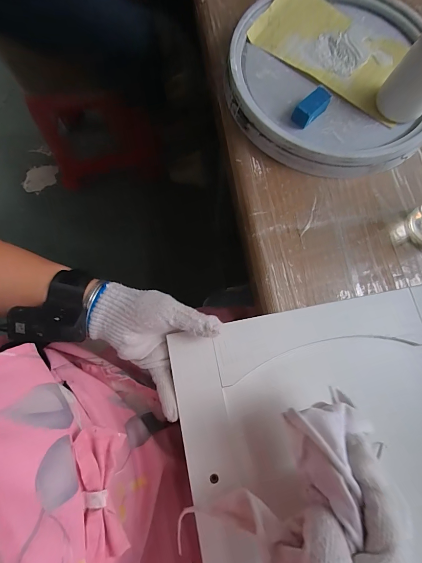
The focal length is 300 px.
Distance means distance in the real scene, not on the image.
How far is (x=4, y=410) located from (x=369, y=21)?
0.632 metres

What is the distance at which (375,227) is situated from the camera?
1.257ft

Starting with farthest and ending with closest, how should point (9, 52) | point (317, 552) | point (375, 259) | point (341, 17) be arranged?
point (9, 52) → point (341, 17) → point (375, 259) → point (317, 552)

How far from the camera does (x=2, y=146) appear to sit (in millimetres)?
1352

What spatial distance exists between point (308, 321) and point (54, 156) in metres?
1.341

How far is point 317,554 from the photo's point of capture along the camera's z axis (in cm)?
18.9

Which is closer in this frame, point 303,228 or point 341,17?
point 303,228

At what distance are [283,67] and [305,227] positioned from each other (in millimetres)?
225

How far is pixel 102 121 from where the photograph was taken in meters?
1.137

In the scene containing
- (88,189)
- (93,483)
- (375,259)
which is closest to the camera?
(93,483)

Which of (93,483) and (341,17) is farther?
(341,17)

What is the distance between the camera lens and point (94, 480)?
0.224m

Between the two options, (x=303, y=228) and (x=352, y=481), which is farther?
(x=303, y=228)

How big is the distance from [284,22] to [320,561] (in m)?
0.587

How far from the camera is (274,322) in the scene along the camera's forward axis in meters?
0.339

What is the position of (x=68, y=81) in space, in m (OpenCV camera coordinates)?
(-0.403, -0.566, 0.845)

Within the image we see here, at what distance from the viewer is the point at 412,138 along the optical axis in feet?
1.221

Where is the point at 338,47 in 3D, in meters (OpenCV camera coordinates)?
(0.177, -0.327, 0.418)

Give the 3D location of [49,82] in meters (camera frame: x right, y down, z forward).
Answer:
(-0.457, -0.563, 0.845)

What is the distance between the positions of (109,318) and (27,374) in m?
0.111

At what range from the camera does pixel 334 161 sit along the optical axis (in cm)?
37.0

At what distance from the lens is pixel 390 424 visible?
1.461 feet

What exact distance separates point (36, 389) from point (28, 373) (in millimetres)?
13
